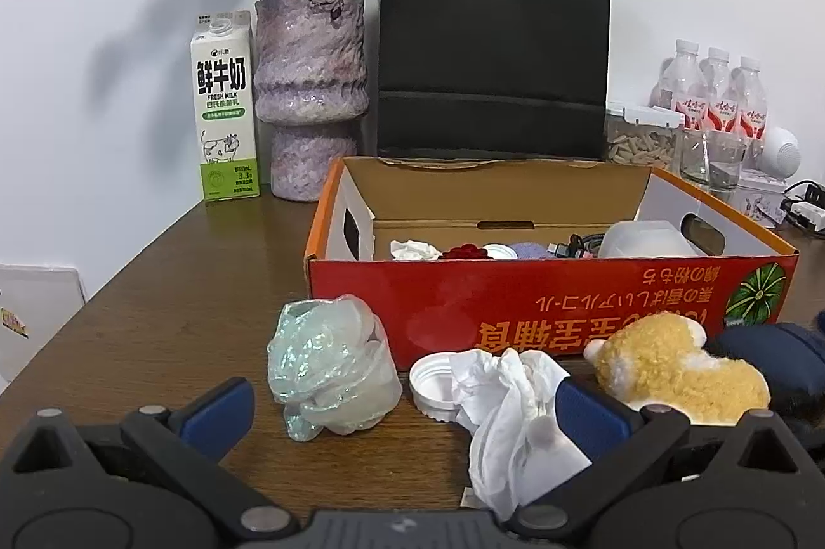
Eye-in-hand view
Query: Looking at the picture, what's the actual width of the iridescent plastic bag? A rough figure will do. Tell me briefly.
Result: Roughly 6 centimetres.
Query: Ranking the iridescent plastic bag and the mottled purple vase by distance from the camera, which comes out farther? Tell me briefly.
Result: The mottled purple vase is farther.
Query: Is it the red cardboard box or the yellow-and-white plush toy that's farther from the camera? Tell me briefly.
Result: The red cardboard box lies farther out.
